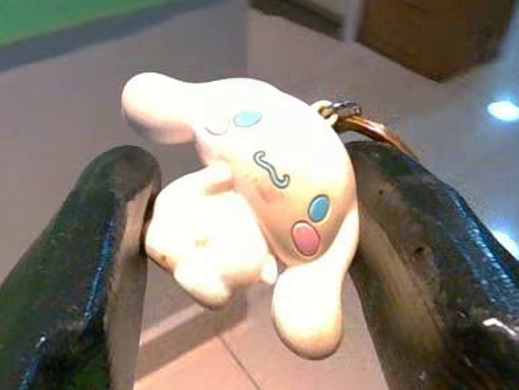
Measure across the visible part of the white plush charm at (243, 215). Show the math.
Actual size: about 3.2 cm
Edges: (154, 211), (357, 222)
Size in pixels = sqrt((357 - 154)^2 + (222 - 211)^2) = 203 px
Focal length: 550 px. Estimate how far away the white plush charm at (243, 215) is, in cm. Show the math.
Depth = focal length * actual size / size in pixels = 550 * 3.2 / 203 = 8.7 cm
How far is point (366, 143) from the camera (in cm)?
9.1
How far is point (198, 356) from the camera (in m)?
0.92
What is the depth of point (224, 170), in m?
0.09
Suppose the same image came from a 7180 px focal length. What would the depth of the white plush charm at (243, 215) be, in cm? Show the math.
Depth = focal length * actual size / size in pixels = 7180 * 3.2 / 203 = 113.2 cm
